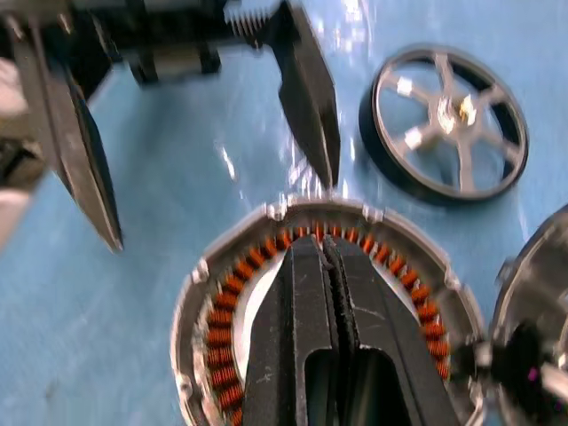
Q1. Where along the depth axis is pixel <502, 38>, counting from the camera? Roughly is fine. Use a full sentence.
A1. In this image, the depth of pixel <502, 38> is roughly 26 cm.

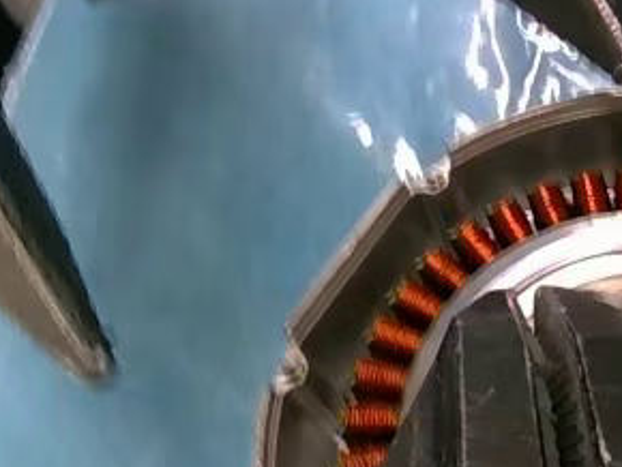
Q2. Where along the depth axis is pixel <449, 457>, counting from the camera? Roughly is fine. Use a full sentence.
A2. In this image, the depth of pixel <449, 457> is roughly 6 cm.

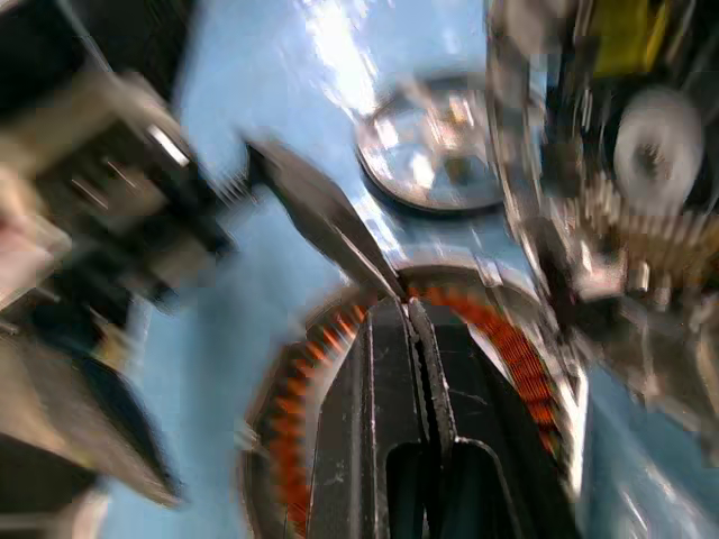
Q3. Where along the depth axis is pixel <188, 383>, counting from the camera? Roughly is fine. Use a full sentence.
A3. In this image, the depth of pixel <188, 383> is roughly 21 cm.

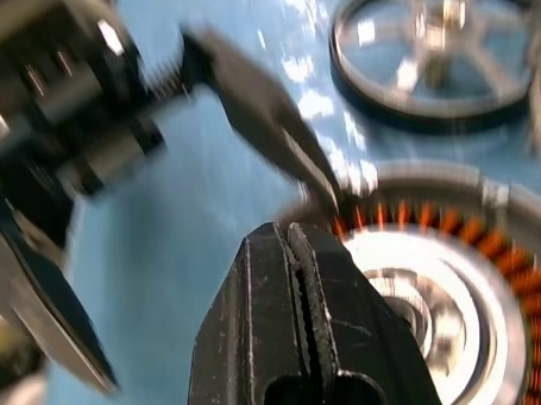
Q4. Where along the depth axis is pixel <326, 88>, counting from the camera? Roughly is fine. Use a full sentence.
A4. In this image, the depth of pixel <326, 88> is roughly 23 cm.

